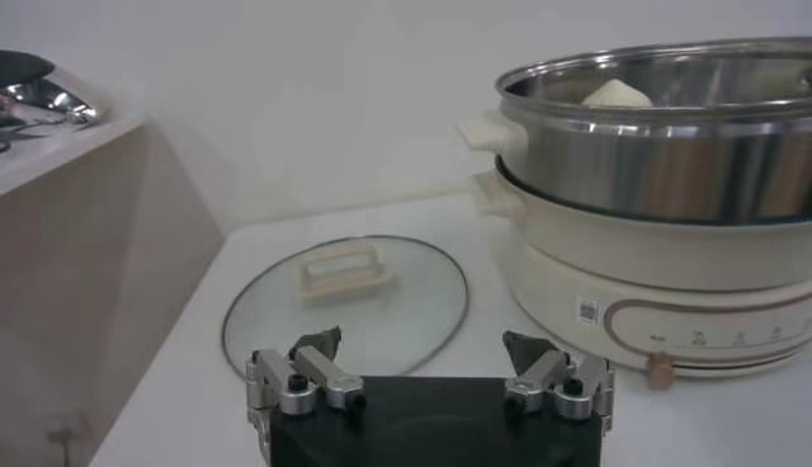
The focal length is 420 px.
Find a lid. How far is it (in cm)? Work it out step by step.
Pixel: (378, 286)
Edges: (232, 305), (467, 305)
Apparent size = 467 − 232 = 235 px
Actual size ≈ 28.1 cm
Depth = focal length × actual size ÷ apparent size = 420 × 28.1 ÷ 235 = 50.2 cm
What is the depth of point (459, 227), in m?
0.607
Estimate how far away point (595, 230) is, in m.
0.307
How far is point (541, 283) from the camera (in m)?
0.384
